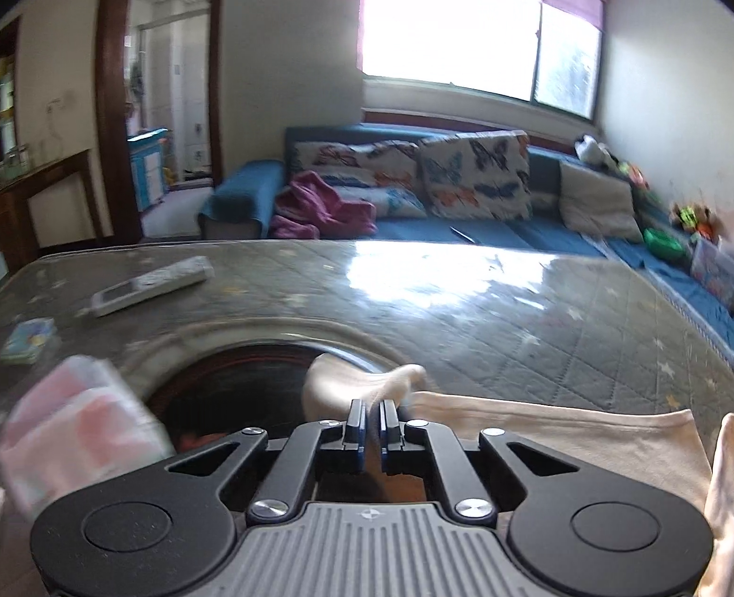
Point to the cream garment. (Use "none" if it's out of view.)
(558, 439)
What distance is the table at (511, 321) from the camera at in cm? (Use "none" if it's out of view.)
36.2
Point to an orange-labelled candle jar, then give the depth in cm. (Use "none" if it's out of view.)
none
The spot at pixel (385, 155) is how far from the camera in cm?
162.2
